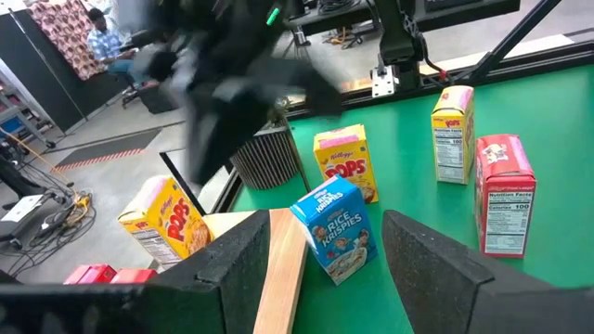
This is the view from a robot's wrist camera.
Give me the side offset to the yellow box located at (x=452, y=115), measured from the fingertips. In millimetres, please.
Right: 184 millimetres

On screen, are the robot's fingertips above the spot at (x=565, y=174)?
No

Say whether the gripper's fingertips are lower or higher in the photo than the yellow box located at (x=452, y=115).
Lower

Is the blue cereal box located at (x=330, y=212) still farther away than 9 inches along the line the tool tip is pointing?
No

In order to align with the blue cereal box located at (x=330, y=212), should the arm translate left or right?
Right

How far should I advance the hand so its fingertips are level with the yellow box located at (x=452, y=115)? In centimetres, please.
28.7 centimetres

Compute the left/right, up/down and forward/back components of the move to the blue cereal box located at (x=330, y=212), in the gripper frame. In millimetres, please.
Right: 23 millimetres, then down: 99 millimetres, then forward: 192 millimetres

